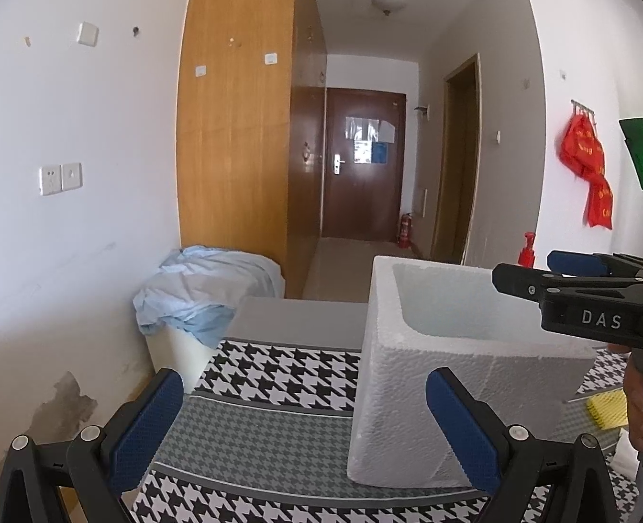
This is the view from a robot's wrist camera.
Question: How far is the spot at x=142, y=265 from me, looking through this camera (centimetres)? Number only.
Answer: 112.2

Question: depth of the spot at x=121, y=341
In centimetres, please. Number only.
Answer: 96.8

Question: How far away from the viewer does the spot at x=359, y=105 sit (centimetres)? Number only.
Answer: 342.7

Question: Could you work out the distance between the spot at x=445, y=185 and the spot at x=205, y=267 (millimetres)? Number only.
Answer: 2312

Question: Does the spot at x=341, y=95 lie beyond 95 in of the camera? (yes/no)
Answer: yes

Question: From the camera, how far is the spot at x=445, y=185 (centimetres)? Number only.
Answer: 261.5

